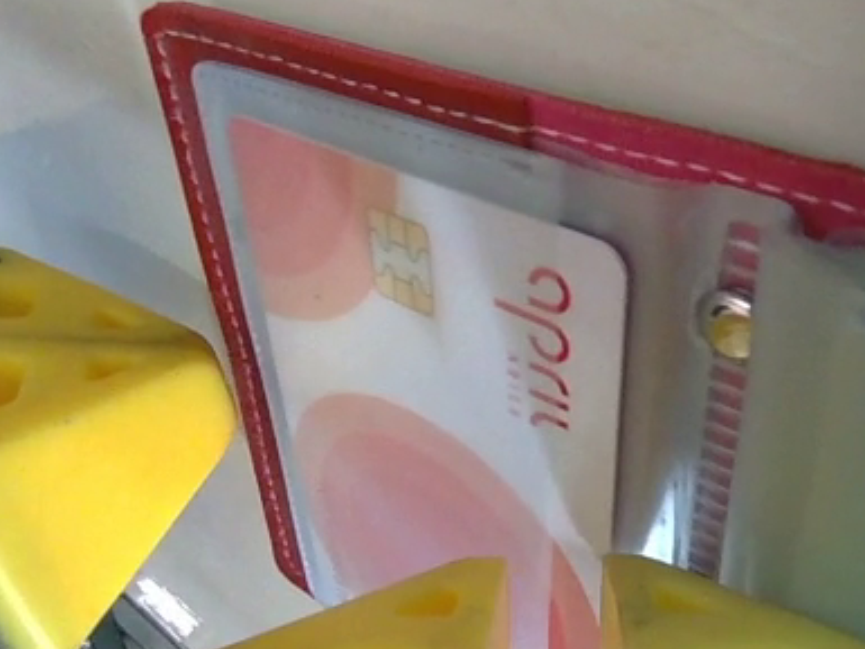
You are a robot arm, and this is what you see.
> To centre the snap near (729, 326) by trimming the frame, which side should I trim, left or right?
left
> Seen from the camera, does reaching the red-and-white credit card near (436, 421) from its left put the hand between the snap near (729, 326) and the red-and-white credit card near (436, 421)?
no
